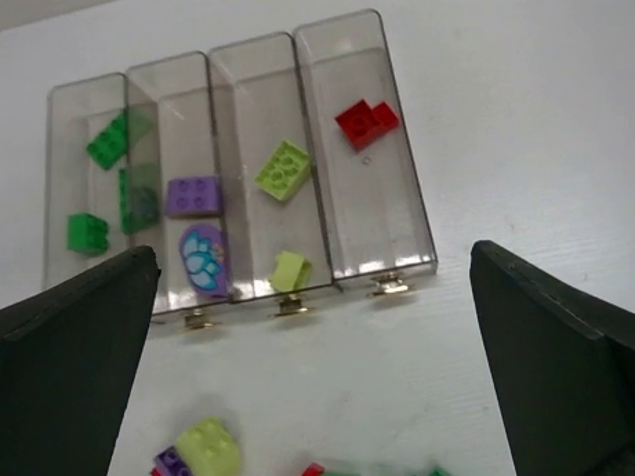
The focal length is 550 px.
Could the gripper sweep through the whole left half of the photo and hit the purple lego @ column 192, row 195?
Answer:
Yes
Shifting the gripper to the camera's left: is that moving closer to the yellow-green brick @ column 207, row 449?
Answer:
Yes
Is the strip of image to the left of the yellow-green brick @ column 207, row 449 narrower than the strip to its right?
Answer:
Yes
If pixel rows were numbered from the bottom of the photo upward, which of the purple lego @ column 192, row 195 or the yellow-green brick @ column 207, row 449 would sit on a lower-numbered row?
Answer:
The yellow-green brick
